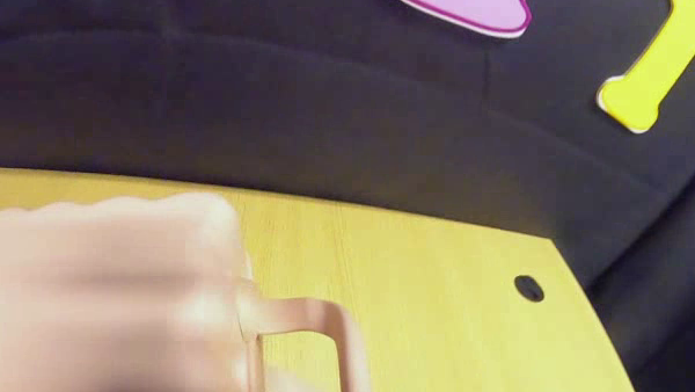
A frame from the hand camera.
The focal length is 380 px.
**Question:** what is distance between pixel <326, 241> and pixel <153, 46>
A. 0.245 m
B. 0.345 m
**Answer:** B

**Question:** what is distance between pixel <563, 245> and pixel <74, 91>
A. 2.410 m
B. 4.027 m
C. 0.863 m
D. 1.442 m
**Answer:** C

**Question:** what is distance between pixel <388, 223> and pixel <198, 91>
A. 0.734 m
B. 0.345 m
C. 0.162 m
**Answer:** B

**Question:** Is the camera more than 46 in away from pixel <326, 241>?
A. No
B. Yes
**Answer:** A

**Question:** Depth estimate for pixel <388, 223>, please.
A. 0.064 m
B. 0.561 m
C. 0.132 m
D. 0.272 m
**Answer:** B

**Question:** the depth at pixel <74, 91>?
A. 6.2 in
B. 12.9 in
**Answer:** B

